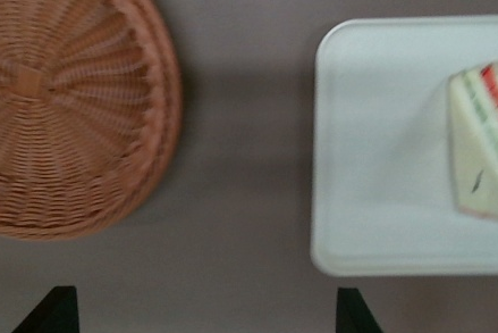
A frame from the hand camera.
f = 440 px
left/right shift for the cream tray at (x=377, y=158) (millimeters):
147 right
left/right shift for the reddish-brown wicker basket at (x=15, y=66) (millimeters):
200 left
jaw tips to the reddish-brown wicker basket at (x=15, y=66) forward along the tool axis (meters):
0.265
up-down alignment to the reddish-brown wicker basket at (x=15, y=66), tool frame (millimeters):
89 up
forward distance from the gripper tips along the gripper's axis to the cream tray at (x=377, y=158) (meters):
0.277
